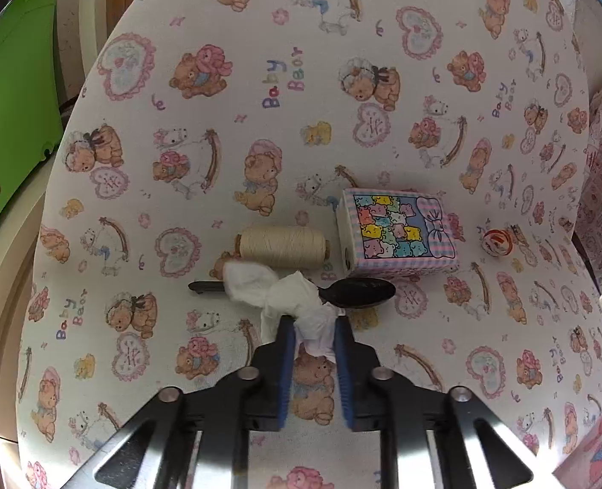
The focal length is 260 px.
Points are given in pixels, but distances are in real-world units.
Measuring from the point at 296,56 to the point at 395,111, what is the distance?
6.9 cm

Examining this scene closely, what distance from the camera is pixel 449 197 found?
18.4 cm

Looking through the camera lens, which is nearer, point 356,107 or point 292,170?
point 356,107

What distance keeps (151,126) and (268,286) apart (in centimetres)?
10.8

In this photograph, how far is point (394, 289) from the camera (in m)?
0.141

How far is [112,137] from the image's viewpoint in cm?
10.5

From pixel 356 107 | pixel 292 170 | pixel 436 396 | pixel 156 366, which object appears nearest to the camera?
pixel 436 396

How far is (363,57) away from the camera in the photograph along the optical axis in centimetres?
12.0

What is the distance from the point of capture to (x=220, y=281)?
14.6 centimetres

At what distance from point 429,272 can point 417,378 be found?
73 millimetres

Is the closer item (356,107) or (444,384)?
(444,384)

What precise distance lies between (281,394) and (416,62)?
18.3 centimetres

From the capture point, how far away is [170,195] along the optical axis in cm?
15.3

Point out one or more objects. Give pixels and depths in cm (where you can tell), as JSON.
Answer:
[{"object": "small red-and-white toy", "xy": [498, 241], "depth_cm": 17.0}, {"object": "pastel bear-print box", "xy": [399, 235], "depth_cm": 14.4}, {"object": "black spoon", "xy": [358, 292], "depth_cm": 14.0}, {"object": "cream thread spool", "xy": [283, 248]}, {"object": "chair seat", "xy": [212, 150], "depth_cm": 14.5}, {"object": "crumpled white tissue", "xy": [288, 294], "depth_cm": 12.1}]

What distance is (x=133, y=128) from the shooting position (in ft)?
0.358

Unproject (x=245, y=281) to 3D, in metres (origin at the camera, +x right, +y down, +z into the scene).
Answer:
(-0.029, 0.019, 0.134)

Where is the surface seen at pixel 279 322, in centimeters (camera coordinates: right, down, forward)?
(-1.0, 3.5, 11.3)

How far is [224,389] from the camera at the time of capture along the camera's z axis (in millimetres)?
70
